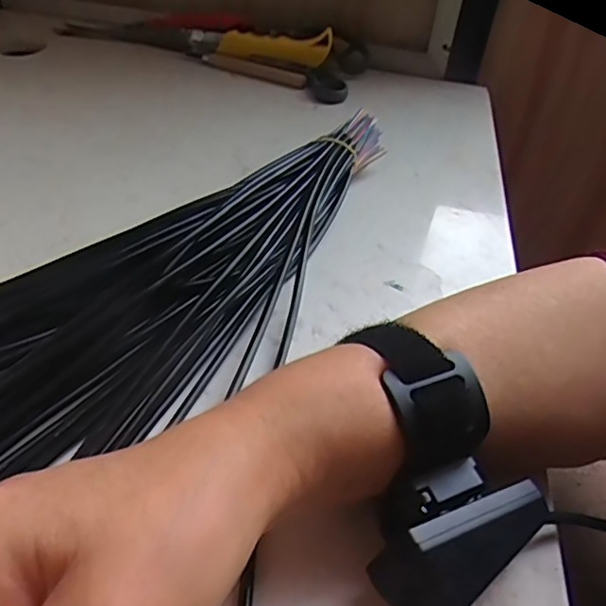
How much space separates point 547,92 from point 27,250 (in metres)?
0.51

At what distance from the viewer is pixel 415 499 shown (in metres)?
0.20

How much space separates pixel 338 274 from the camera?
0.36 m

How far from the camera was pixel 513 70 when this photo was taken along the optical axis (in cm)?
65.4

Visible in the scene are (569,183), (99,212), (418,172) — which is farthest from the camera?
(569,183)

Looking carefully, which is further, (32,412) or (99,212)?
(99,212)

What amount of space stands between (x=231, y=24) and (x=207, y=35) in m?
0.03

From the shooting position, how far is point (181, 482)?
150 mm

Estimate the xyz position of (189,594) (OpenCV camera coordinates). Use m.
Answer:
(-0.027, 0.069, 0.137)

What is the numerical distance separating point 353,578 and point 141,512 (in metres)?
0.11

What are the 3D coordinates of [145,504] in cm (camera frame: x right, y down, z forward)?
(-3.9, 5.0, 14.3)

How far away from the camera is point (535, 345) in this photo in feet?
0.75

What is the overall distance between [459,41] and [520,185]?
268 millimetres

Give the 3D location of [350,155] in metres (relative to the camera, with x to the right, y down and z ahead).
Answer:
(0.034, -0.105, 0.411)

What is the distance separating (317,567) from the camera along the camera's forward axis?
221mm

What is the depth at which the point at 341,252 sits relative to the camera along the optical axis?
0.37 metres

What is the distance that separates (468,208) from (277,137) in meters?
0.16

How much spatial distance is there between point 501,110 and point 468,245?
44.7cm

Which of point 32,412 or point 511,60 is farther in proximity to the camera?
point 511,60

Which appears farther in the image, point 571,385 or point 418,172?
point 418,172

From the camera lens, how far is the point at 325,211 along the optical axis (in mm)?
373

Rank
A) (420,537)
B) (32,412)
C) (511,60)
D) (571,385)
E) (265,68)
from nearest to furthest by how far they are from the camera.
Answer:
(420,537) → (571,385) → (32,412) → (265,68) → (511,60)

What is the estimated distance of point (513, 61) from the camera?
25.26 inches
